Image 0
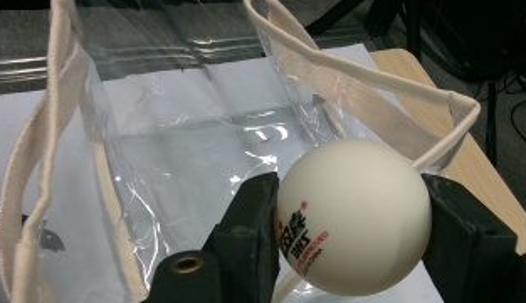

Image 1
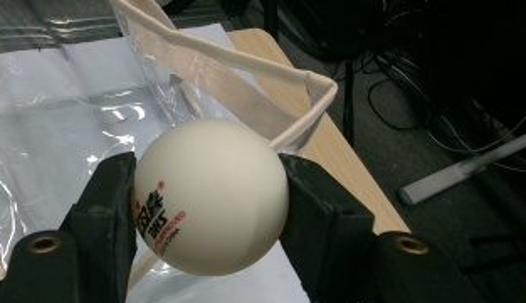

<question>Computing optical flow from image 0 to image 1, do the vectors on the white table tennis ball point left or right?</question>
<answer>Left</answer>
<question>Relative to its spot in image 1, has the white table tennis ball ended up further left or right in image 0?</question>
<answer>Right</answer>
